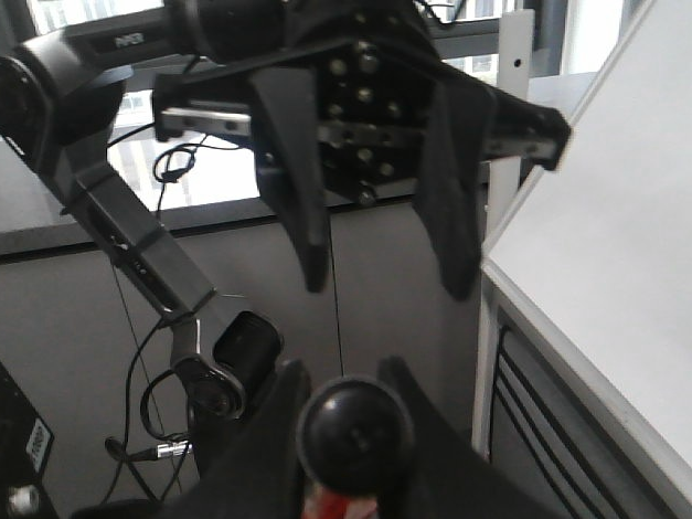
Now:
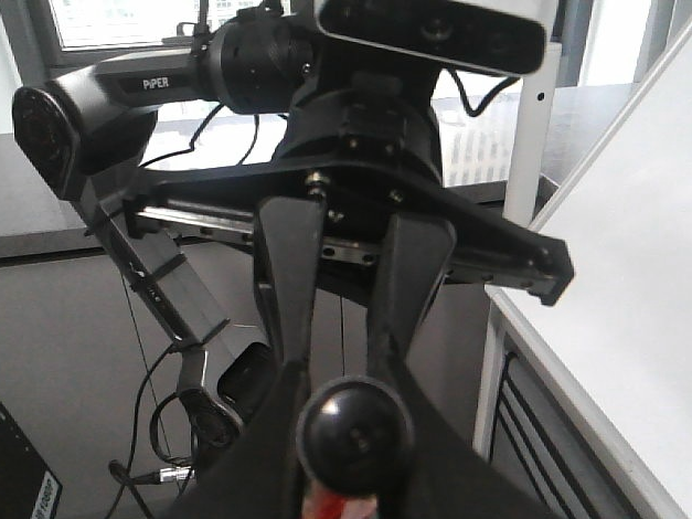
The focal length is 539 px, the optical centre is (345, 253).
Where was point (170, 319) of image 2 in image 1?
[158, 291]
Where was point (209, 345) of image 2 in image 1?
[199, 313]
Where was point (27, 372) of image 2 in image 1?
[20, 374]
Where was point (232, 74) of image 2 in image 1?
[209, 19]
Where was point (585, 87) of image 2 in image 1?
[567, 76]
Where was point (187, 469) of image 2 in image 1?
[183, 444]
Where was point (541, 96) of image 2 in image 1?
[518, 63]
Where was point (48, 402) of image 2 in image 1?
[43, 404]
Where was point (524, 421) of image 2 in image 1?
[522, 393]
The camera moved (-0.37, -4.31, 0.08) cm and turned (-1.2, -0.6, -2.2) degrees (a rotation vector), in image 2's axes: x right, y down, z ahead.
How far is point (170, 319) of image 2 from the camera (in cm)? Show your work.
Same point in image 1: (158, 291)
Lens distortion: small
With the camera's turn undone = (158, 291) rotated by (1.2, 0.6, 2.2) degrees = (163, 272)
Parallax in y = 272 - 319 = -47 px
Pixels from centre = 272 - 253 = 19 px
Depth = (focal length * move down - pixels from centre * move ahead) / parallax = (539 * (-4.31) - 19 * 0.08) / (-47) = (-2323.09 - 1.52) / (-47) = -2324.61 / (-47) = 49.5 cm
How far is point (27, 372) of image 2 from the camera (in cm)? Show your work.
Same point in image 1: (20, 374)
Lens distortion: small
With the camera's turn undone = (20, 374) rotated by (1.2, 0.6, 2.2) degrees = (25, 349)
Parallax in y = 349 - 372 = -23 px
Pixels from centre = 349 - 253 = 96 px
Depth = (focal length * move down - pixels from centre * move ahead) / parallax = (539 * (-4.31) - 96 * 0.08) / (-23) = (-2323.09 - 7.68) / (-23) = -2330.77 / (-23) = 101.3 cm
